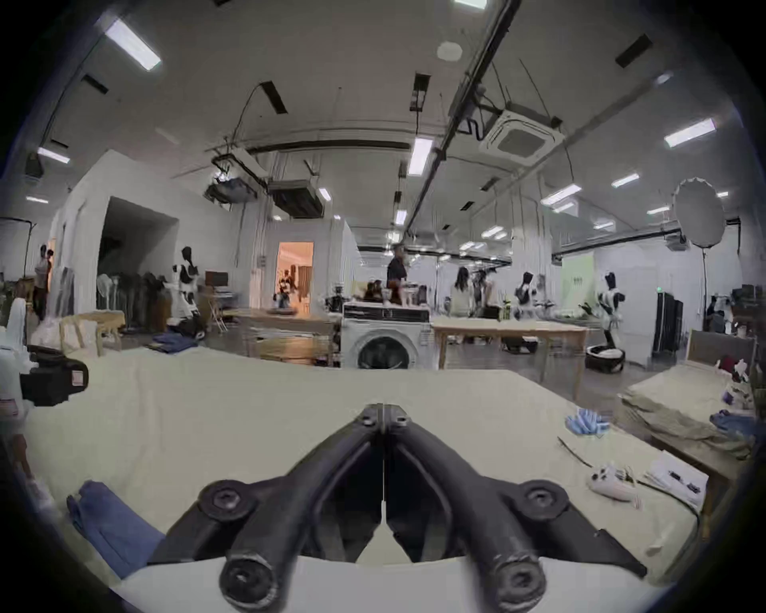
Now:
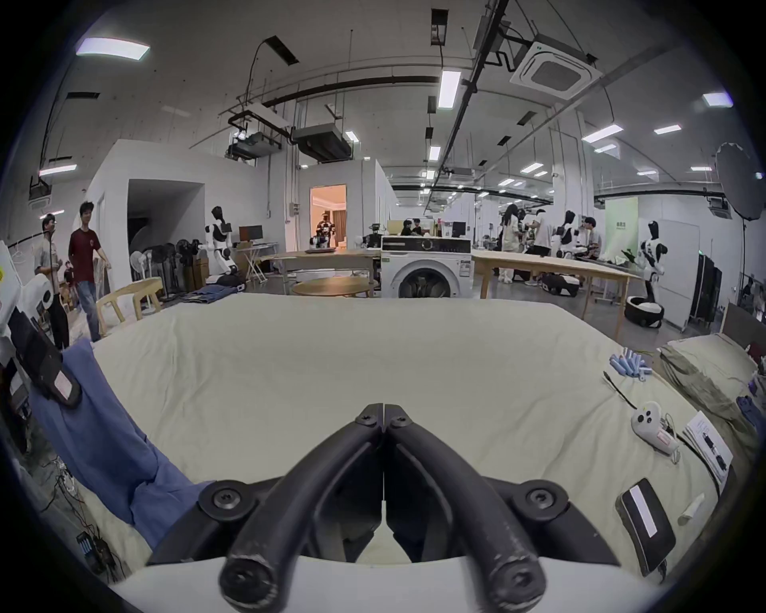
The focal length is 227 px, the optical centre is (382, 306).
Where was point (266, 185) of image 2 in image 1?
[238, 232]
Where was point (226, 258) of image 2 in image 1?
[190, 301]
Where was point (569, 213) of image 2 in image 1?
[527, 275]
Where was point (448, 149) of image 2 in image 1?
[414, 213]
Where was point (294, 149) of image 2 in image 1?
[269, 200]
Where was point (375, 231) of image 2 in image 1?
[338, 294]
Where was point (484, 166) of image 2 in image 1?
[447, 230]
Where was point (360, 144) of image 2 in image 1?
[332, 203]
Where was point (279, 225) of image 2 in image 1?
[245, 274]
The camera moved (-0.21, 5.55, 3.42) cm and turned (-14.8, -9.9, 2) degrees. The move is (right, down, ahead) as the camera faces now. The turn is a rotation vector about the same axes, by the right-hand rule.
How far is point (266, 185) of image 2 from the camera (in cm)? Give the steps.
Same point in image 1: (238, 232)
Lens distortion: too large to triangulate
Depth by eye ≈ 522.7 cm
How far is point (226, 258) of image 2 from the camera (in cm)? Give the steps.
Same point in image 1: (190, 301)
Lens distortion: too large to triangulate
Depth by eye ≈ 324.3 cm
